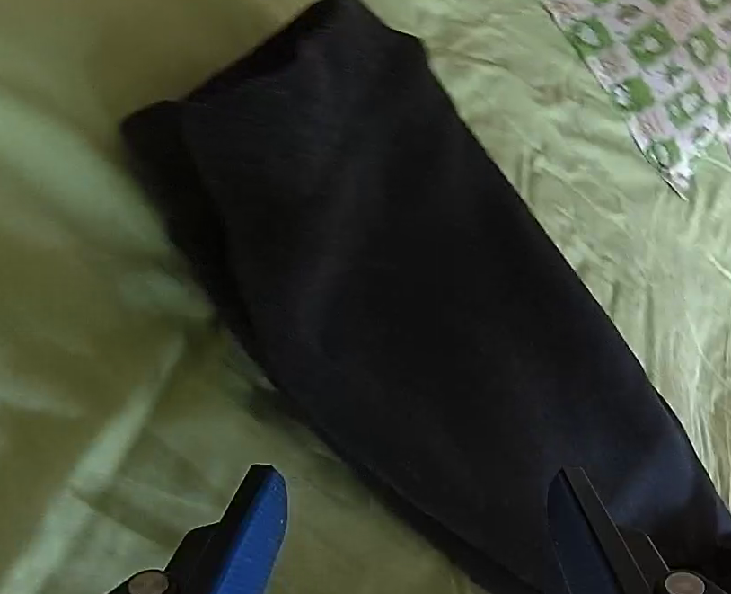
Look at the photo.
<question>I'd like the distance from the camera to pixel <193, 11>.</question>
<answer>It's roughly 0.181 m from the lens.</answer>
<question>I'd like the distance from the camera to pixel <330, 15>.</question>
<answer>It's roughly 0.152 m from the lens.</answer>
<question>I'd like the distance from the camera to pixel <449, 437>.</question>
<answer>It's roughly 0.159 m from the lens.</answer>
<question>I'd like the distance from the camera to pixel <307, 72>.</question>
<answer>It's roughly 0.137 m from the lens.</answer>
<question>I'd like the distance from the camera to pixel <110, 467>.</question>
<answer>It's roughly 0.114 m from the lens.</answer>
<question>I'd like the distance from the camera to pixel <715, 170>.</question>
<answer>It's roughly 0.525 m from the lens.</answer>
